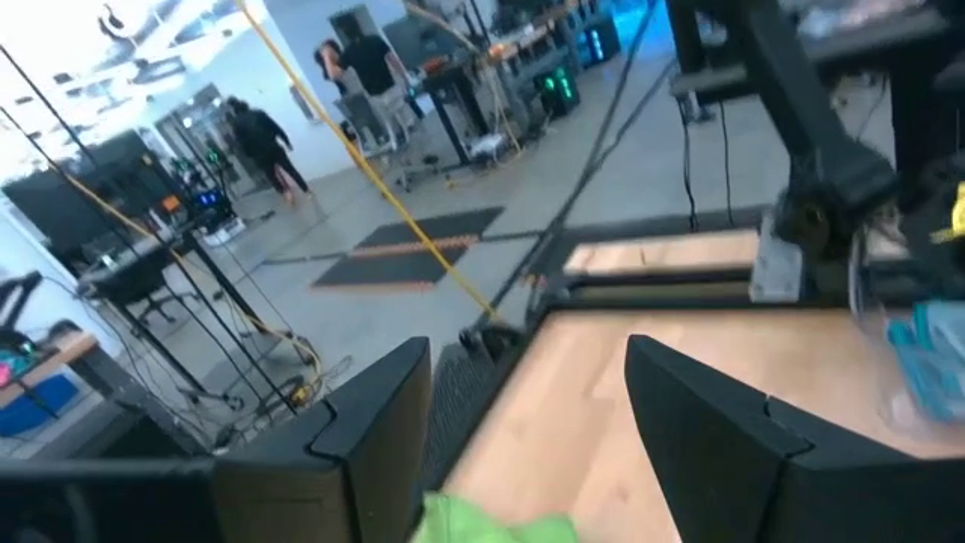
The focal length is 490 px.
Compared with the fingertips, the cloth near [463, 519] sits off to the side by 0.033 m left.
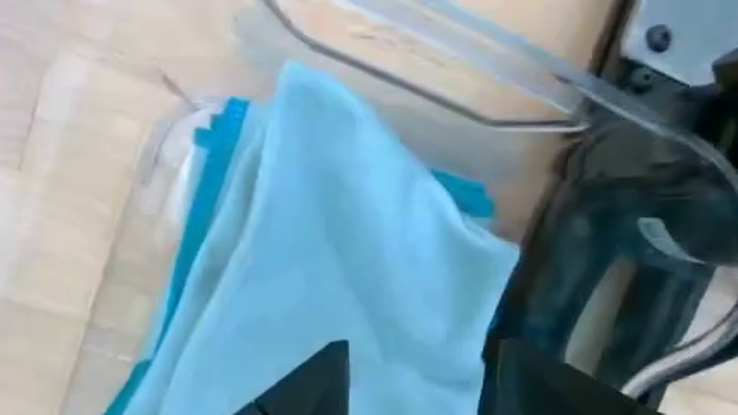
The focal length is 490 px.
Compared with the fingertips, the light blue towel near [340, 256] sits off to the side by 0.023 m left.
